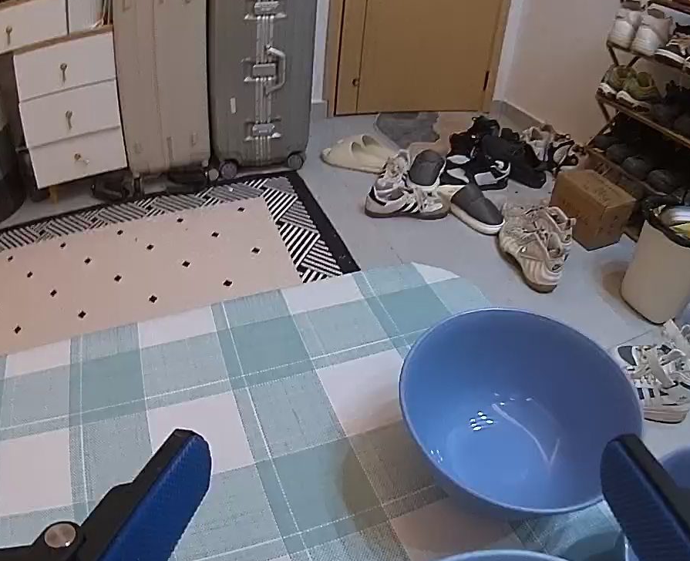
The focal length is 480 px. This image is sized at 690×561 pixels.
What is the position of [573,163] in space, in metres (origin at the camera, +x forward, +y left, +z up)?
(2.074, -1.096, 0.584)

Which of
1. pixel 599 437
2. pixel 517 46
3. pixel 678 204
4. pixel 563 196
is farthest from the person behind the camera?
pixel 517 46

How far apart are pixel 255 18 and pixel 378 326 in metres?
1.49

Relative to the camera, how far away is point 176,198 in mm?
1902

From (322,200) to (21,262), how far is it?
1282 millimetres

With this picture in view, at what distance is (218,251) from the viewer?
1667 millimetres

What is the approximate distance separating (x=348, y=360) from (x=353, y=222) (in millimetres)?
1374

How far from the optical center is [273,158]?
6.414ft

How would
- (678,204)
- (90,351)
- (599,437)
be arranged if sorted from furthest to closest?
(678,204)
(90,351)
(599,437)

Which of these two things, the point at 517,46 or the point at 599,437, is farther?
the point at 517,46

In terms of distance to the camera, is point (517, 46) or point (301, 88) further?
point (517, 46)

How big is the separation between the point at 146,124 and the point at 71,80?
371mm

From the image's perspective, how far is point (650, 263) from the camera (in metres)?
1.31

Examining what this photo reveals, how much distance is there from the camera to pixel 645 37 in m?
1.38

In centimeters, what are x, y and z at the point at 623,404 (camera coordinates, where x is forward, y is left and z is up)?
(32.6, -22.3, -10.0)

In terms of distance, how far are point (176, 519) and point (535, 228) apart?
1670 millimetres

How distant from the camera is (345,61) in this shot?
2.40 meters

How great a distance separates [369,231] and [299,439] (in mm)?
1411

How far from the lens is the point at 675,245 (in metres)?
1.20

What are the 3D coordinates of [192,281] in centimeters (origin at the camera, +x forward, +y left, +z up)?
(153.2, 51.2, -0.1)

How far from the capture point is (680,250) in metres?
1.20

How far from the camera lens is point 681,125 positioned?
140.4cm
